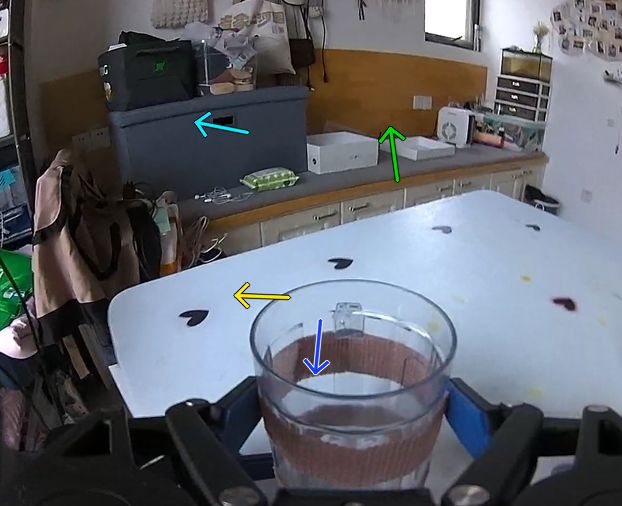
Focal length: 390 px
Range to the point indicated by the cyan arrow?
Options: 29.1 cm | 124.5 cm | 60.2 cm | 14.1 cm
124.5 cm

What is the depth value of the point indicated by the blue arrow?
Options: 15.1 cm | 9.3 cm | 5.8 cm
15.1 cm

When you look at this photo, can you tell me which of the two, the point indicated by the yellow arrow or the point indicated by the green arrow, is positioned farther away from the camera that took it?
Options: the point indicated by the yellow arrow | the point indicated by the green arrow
the point indicated by the green arrow

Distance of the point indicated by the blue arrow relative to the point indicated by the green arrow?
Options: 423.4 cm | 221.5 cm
221.5 cm

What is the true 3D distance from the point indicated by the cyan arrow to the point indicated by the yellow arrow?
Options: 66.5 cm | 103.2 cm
103.2 cm

